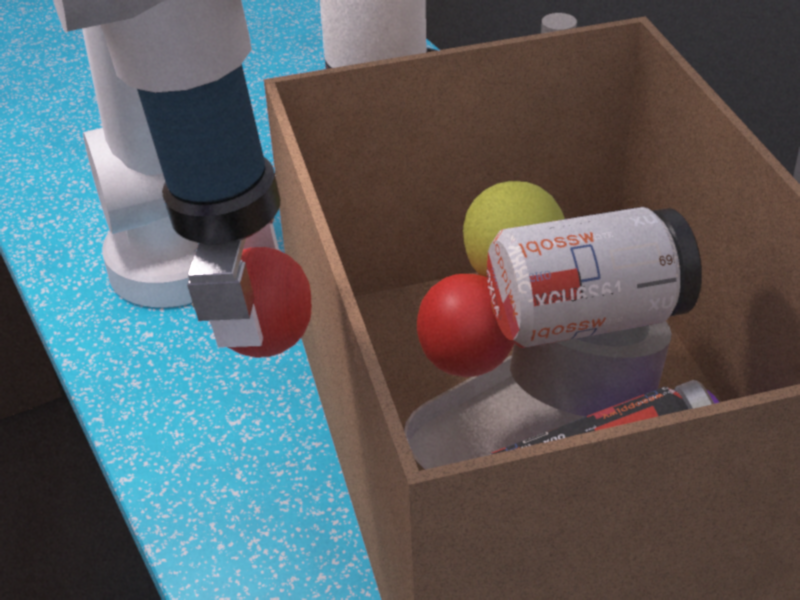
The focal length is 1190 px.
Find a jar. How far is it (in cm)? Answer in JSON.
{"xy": [593, 275], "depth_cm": 71.9}
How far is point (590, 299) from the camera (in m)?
0.721
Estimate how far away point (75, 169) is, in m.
1.177
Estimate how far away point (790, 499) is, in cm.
66.7
